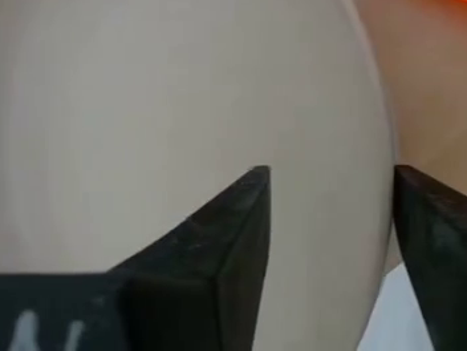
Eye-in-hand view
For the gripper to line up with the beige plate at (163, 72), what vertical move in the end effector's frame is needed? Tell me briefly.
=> Offset is 0.012 meters up.
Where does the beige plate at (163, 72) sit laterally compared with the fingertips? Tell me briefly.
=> Probably 0.066 meters left.
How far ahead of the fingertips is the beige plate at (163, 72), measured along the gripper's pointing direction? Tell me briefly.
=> Roughly 0.076 meters.
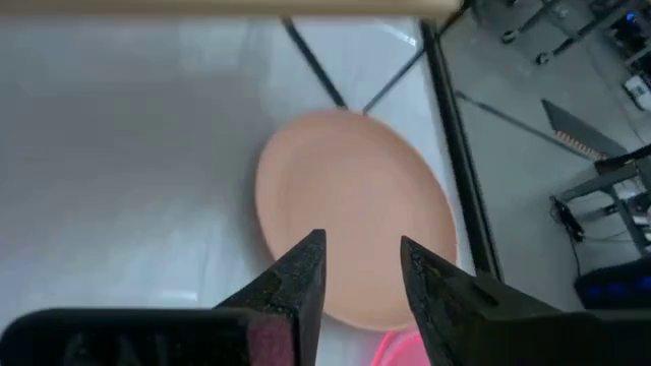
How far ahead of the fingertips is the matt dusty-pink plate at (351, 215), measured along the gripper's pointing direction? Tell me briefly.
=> Roughly 0.165 meters.
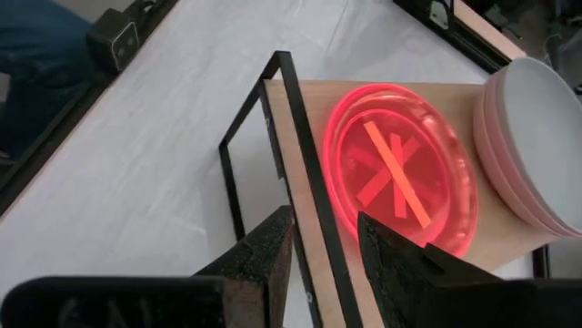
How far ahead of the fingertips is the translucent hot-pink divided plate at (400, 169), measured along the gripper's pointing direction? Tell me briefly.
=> Roughly 0.137 meters.
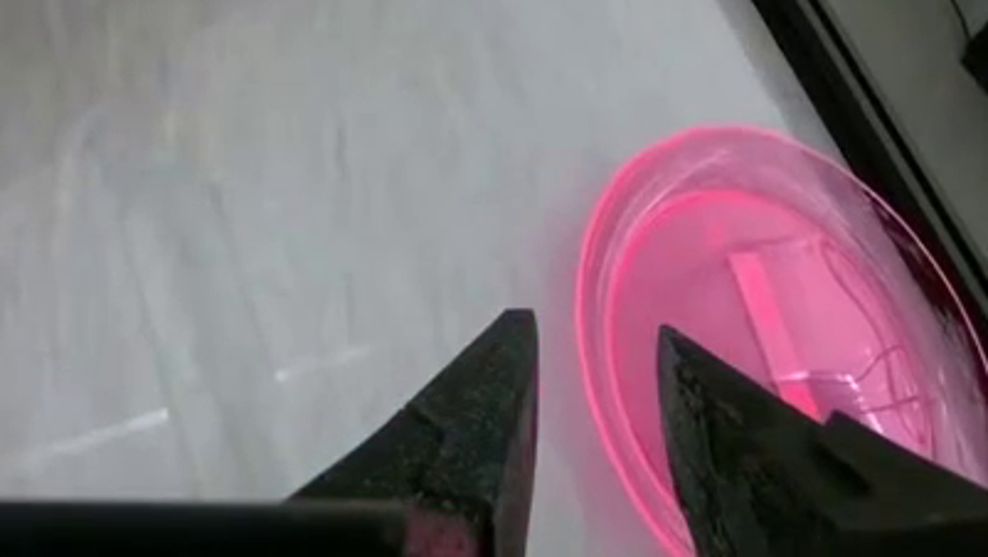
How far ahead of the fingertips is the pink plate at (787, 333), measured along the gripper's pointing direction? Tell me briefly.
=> Roughly 0.122 meters.
